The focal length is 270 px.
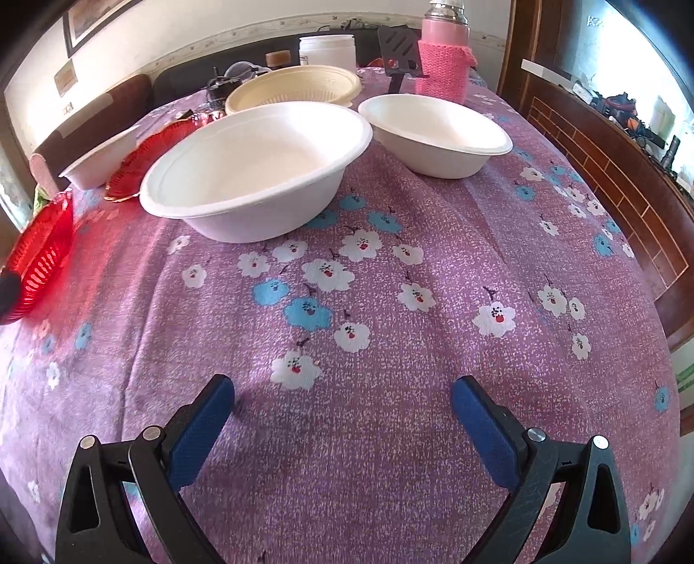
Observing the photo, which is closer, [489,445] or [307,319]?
[489,445]

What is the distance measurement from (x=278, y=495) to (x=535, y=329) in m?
0.142

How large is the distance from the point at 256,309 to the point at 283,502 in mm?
96

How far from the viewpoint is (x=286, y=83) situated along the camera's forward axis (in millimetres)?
243

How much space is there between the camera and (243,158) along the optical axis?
0.590ft

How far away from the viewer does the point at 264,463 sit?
0.095 m

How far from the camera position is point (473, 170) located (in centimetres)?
17.6

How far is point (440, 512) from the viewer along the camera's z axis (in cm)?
8.1

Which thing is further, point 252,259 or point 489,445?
point 252,259

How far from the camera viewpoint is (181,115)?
0.365 m

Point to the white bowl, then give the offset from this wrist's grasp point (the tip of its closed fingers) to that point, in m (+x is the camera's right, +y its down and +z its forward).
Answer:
[256,169], offset (-0.071, -0.141, 0.059)

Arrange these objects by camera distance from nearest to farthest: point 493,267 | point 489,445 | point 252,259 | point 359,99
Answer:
point 489,445
point 493,267
point 252,259
point 359,99

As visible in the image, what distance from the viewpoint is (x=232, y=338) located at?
127 millimetres

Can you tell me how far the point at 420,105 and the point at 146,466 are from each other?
1.034ft

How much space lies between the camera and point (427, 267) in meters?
0.148

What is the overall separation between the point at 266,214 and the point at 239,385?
0.082 m

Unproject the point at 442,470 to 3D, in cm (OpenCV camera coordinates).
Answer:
(4.3, 7.4, 9.2)

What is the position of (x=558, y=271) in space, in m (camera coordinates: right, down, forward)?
(0.156, -0.021, 0.146)
